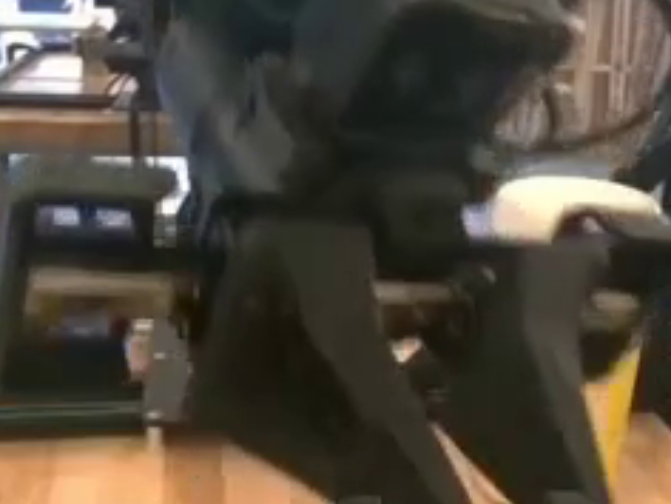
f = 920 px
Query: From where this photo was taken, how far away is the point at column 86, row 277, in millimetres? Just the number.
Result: 192
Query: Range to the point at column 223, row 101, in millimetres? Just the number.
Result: 255
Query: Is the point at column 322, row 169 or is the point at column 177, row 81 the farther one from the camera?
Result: point at column 177, row 81
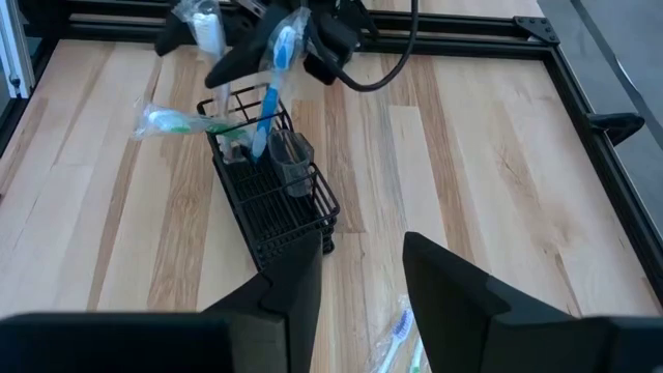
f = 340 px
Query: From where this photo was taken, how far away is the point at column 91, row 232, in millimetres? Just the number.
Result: 342
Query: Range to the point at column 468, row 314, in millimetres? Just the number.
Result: 65
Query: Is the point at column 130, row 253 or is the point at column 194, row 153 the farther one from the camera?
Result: point at column 194, row 153
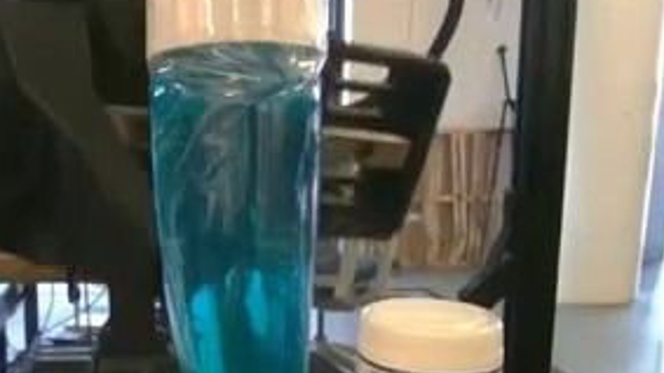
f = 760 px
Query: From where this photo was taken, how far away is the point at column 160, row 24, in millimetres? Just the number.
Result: 94
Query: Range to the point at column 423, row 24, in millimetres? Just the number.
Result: 5049
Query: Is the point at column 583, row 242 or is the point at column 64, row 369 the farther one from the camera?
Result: point at column 583, row 242
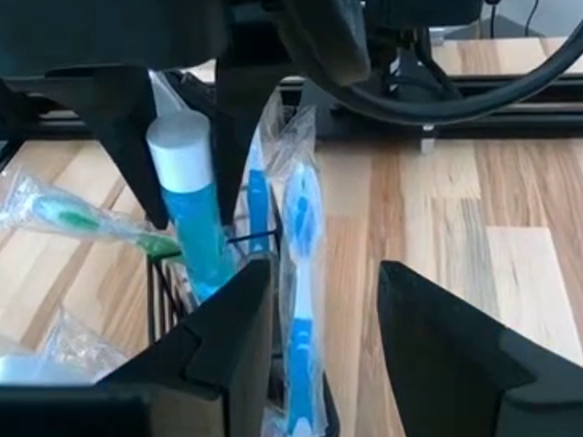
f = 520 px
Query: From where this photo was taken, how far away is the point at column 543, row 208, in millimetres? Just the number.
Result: 399
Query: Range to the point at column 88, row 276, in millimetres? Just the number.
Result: 401
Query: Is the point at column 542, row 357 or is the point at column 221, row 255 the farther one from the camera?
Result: point at column 221, row 255
